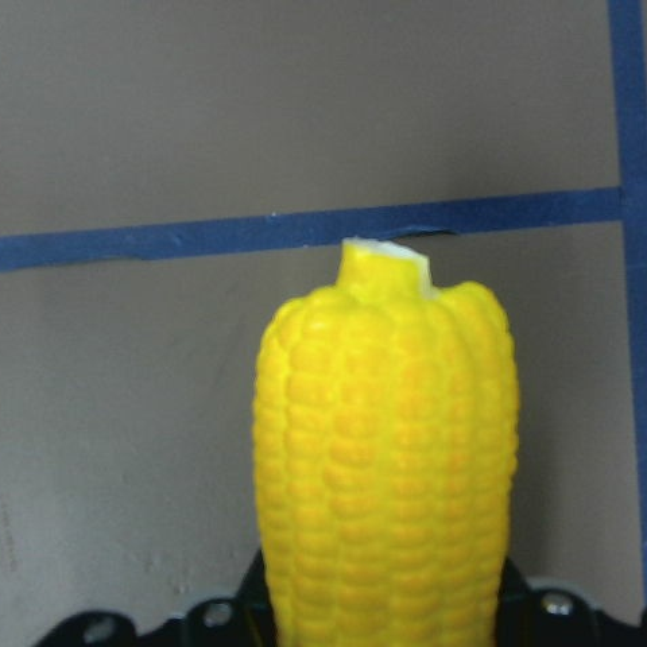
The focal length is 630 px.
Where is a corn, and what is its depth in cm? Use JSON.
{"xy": [386, 405], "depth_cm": 11.6}
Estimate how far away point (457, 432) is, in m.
0.119
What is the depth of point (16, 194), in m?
0.197
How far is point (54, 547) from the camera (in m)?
0.200
